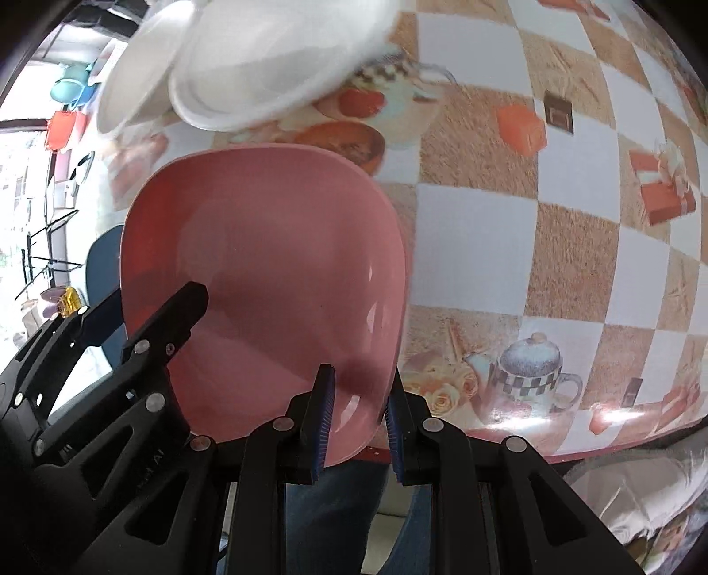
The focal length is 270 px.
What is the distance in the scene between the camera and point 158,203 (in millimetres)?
114

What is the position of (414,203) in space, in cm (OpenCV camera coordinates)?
(3.8, -6.3, 16.6)

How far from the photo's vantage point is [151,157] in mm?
190

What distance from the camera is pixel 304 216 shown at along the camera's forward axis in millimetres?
125

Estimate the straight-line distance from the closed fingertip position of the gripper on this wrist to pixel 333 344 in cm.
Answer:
2.1

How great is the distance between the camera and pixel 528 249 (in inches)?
6.17

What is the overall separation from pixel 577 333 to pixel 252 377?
9.19 inches

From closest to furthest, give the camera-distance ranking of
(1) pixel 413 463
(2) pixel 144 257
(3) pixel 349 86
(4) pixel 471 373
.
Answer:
(1) pixel 413 463, (2) pixel 144 257, (3) pixel 349 86, (4) pixel 471 373

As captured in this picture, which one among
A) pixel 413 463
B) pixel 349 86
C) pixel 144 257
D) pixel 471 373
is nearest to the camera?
pixel 413 463

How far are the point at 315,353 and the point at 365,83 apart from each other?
182mm

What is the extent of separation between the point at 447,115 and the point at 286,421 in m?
0.192

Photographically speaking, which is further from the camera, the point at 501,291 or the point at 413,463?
the point at 501,291

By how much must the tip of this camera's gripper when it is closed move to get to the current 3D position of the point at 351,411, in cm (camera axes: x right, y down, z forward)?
(-0.3, 2.0, 0.3)

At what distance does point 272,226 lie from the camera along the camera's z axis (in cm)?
12.9

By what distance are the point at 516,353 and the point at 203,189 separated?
0.229 m

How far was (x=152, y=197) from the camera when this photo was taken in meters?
0.110

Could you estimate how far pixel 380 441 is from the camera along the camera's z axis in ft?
0.705

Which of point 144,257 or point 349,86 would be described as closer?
point 144,257

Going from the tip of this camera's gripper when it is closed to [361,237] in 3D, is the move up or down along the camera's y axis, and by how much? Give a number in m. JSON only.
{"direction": "up", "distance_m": 0.065}

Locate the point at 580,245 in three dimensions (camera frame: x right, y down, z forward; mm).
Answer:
(163, -40, 146)

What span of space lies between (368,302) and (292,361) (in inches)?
2.11

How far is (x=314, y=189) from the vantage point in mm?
118

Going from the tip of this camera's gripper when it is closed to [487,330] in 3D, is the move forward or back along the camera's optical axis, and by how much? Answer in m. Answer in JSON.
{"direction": "forward", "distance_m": 0.049}

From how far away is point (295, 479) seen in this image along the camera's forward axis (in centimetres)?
6.3

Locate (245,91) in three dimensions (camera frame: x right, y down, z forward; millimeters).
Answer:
(-89, -170, 161)

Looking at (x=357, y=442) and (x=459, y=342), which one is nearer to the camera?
(x=357, y=442)

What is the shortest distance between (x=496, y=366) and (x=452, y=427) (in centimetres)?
13.4
